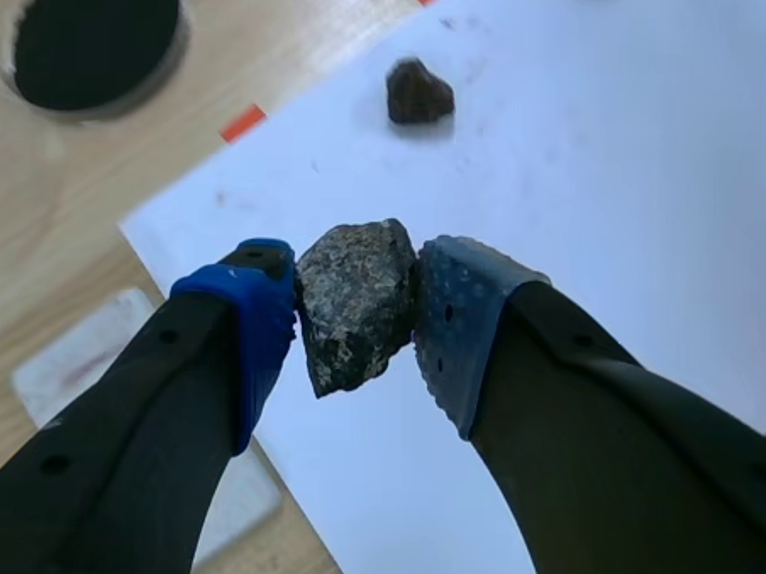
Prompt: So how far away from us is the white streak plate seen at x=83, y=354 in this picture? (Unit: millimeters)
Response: 258 mm

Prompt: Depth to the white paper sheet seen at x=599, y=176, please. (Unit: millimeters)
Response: 257 mm

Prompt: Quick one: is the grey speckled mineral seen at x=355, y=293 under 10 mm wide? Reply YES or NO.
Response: NO

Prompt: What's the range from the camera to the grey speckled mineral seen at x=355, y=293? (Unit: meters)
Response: 0.136 m

